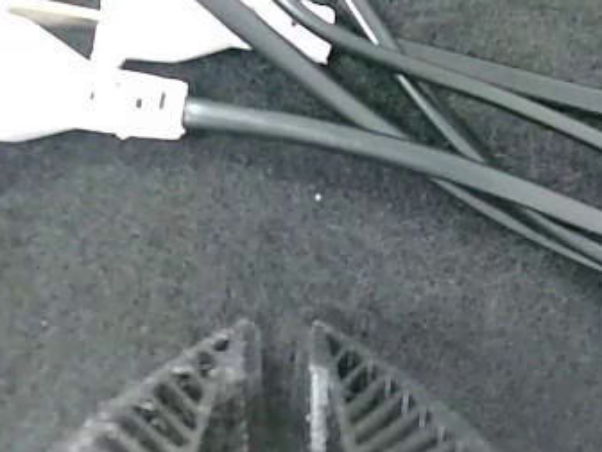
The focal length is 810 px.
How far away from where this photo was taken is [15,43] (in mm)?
128

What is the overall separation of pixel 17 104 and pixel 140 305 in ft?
0.12

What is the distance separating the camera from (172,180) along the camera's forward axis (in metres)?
0.14

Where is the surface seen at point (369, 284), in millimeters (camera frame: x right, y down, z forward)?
(12, 10, 139)

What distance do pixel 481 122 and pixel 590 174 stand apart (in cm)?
2.2

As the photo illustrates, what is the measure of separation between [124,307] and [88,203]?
0.060 feet

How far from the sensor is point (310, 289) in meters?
0.14

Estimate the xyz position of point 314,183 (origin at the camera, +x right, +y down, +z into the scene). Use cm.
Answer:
(0.2, -0.7, 14.0)

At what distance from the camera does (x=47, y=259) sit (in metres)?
0.13

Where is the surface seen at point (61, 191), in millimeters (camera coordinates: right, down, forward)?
(-40, -6, 136)

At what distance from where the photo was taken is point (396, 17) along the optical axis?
14.5 centimetres

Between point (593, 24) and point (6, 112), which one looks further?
point (593, 24)

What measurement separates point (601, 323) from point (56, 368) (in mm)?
94

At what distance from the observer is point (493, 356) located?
5.52 inches

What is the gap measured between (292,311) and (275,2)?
0.05 m

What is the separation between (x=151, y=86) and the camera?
0.429 feet

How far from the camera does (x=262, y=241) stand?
0.14 m

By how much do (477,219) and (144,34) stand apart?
0.07 meters

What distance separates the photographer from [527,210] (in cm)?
14.0
